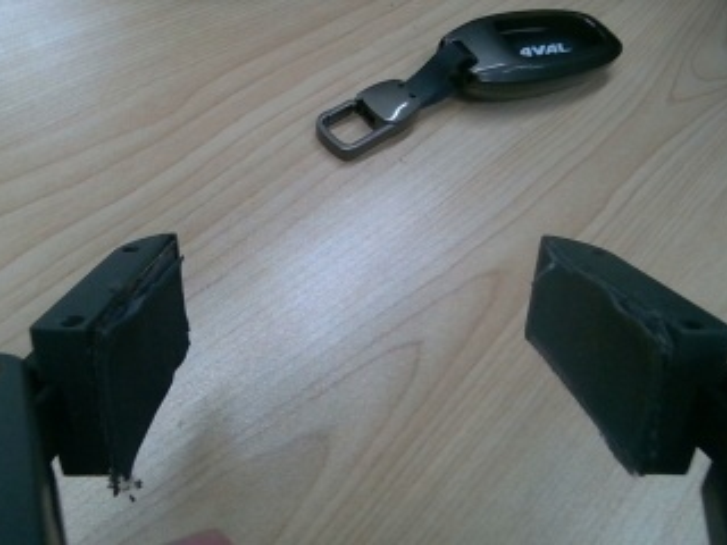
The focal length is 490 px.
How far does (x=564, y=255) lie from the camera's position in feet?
0.313

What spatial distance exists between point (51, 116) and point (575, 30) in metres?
0.218

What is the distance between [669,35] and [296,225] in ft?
0.760

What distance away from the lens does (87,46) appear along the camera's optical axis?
18.6 centimetres

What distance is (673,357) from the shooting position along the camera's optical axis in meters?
0.072

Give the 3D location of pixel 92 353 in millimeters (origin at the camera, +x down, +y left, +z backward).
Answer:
(11, 38, -65)

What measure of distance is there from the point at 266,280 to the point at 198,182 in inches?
1.73

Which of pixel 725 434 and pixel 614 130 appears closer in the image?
pixel 725 434

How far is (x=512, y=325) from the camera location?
160 millimetres

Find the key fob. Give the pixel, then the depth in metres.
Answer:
(528, 46), 0.209 metres

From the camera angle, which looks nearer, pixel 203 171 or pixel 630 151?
pixel 203 171

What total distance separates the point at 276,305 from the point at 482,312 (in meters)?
0.066

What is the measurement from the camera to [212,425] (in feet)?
0.416

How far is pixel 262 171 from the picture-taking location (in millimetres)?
171

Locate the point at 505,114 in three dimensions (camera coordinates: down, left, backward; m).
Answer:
(-0.066, -0.059, -0.210)

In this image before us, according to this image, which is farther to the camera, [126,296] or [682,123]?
[682,123]

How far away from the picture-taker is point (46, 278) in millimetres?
137

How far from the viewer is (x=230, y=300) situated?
0.145 m
